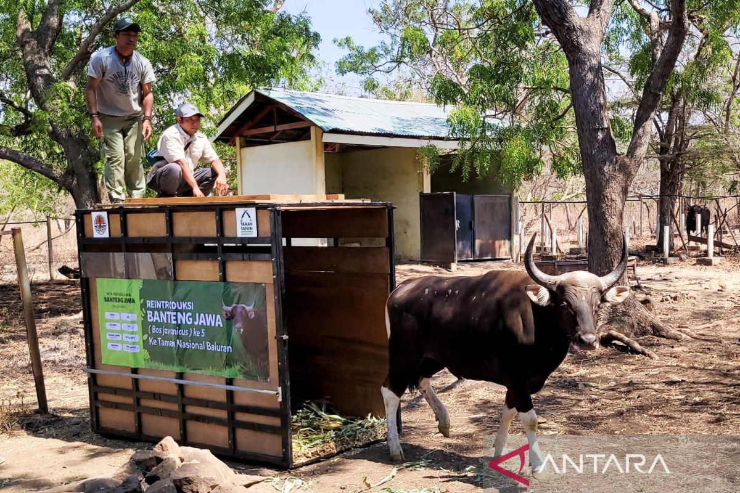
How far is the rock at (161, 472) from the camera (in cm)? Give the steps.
Endpoints: (148, 484), (178, 457)
True size ≈ 26.1 cm
Apparent size = √((178 - 148)² + (484 - 457)²) = 40 px
Focal length ≈ 750 px
Depth = focal length × true size / apparent size = 750 × 26.1 / 40 = 489.4 cm
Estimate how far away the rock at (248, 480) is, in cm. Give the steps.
Endpoints: (235, 476), (266, 479)
True size ≈ 21.1 cm
Apparent size = √((266 - 235)² + (479 - 476)²) = 31 px
Depth = focal length × true size / apparent size = 750 × 21.1 / 31 = 510.5 cm
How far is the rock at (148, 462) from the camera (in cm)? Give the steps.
Endpoints: (137, 451), (156, 466)
True size ≈ 16.7 cm
Apparent size = √((156 - 137)² + (466 - 451)²) = 24 px
Depth = focal length × true size / apparent size = 750 × 16.7 / 24 = 521.9 cm
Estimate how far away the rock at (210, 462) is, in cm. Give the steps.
Endpoints: (179, 447), (234, 478)
True size ≈ 42.7 cm
Apparent size = √((234 - 179)² + (478 - 447)²) = 63 px
Depth = focal length × true size / apparent size = 750 × 42.7 / 63 = 508.3 cm
